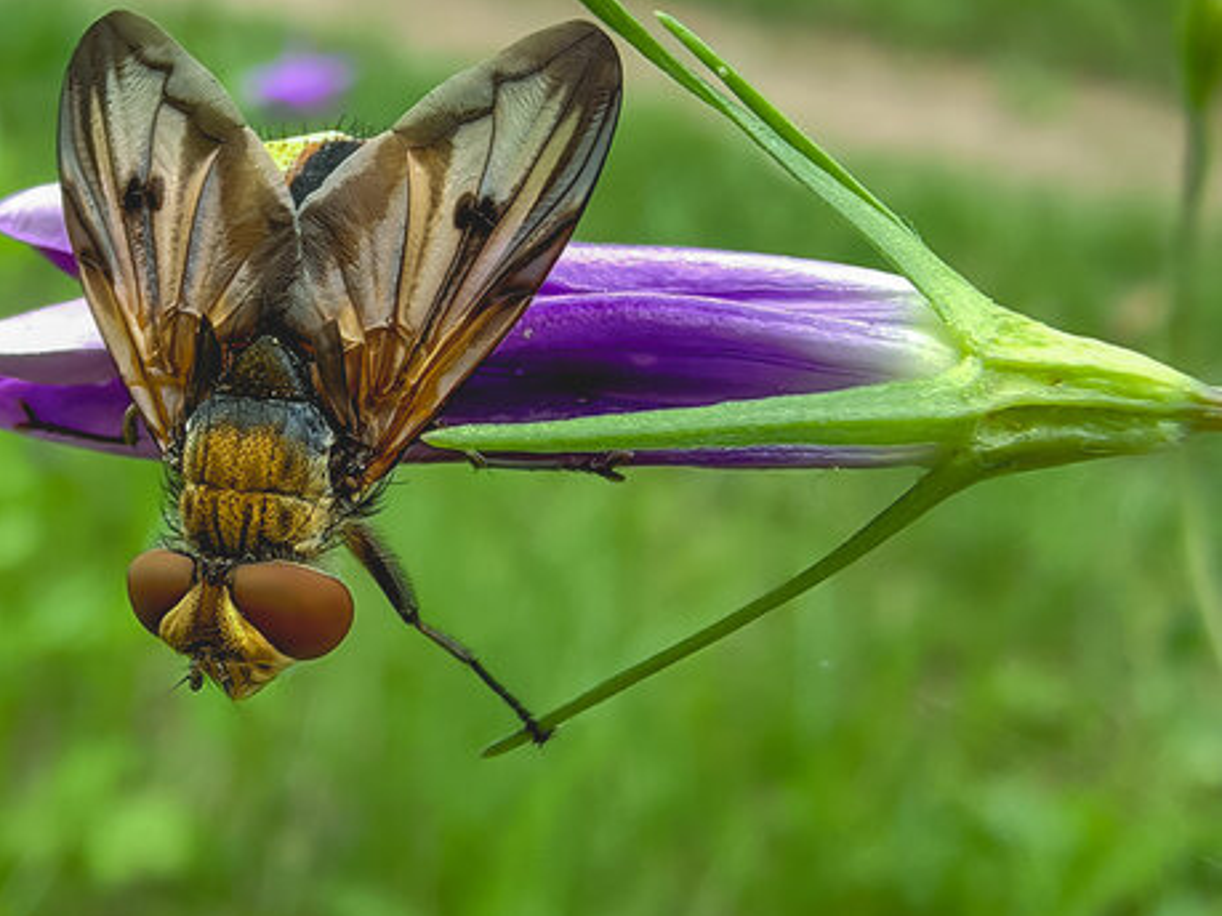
Tell me the distance from the viewpoint to the tachinid fly. In mm, please. Answer: About 65 millimetres
Compute the depth of the point at 211,424 in camera coordinates. In mm, please. Answer: About 65 millimetres
Tell me how far into the scene the point at 517,193 sits, measured from the camera. In mm, please. Answer: About 62 millimetres
So how far away from us is the point at 334,254 in this picture, in mm? Answer: About 65 millimetres
Along the viewing direction, how far away is the point at 360,438, in mm? Answer: About 66 millimetres
Please compute the straight-line distance between the point at 211,424 and the point at 334,254. In mm, please. Answer: About 4 millimetres
how far between the tachinid fly seen at 310,312 and the point at 517,193
In mm, please. Answer: About 5 millimetres
